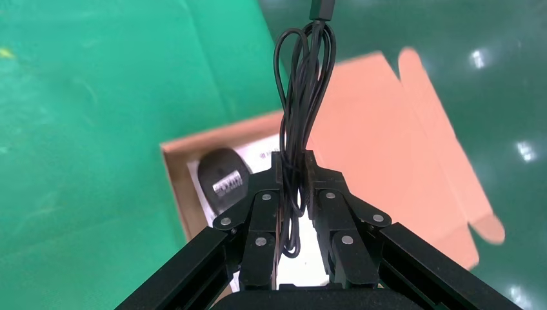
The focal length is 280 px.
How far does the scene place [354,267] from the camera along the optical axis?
8.0cm

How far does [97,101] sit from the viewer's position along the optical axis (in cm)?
34.7

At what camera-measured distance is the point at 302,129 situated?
0.481ft

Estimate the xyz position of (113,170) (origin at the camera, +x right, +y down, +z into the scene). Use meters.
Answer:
(-0.192, 0.015, 0.331)

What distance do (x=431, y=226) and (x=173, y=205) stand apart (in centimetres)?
34.1

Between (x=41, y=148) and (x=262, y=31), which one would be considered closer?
(x=41, y=148)

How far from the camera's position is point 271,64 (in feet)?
1.468

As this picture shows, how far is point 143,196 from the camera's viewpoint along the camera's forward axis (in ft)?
1.097

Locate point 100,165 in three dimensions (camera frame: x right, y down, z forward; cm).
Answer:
(-20.5, 0.9, 32.8)

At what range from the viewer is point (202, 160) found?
346mm

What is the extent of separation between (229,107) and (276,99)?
0.076 m

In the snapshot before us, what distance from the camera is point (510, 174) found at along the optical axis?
453mm

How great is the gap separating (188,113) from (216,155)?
79mm

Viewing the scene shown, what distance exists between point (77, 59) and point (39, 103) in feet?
0.231

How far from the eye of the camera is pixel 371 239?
10.0 cm

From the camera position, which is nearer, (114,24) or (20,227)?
(20,227)

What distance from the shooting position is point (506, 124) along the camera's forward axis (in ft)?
1.586

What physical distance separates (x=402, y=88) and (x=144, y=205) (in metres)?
0.395

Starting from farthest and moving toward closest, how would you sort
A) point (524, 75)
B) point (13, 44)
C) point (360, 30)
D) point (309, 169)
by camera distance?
1. point (524, 75)
2. point (360, 30)
3. point (13, 44)
4. point (309, 169)

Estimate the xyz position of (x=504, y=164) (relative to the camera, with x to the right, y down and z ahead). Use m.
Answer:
(0.373, 0.010, 0.455)

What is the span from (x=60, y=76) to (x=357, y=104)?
1.249 feet

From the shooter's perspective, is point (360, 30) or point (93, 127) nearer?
point (93, 127)

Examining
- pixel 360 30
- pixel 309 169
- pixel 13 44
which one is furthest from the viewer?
pixel 360 30
